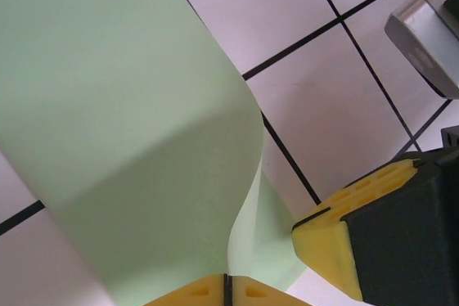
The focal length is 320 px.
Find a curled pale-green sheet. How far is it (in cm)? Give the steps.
Pixel: (100, 84)
Opposite edges: (37, 196), (227, 58)
Span in pixels = sqrt((227 - 37)**2 + (196 - 58)**2) = 235 px
Real span ~ 11.6 cm
Distance = focal length * real span / span in pixels = 320 * 11.6 / 235 = 15.8 cm
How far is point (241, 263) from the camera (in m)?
0.163
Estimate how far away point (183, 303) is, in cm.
7.4
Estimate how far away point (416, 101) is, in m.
0.241
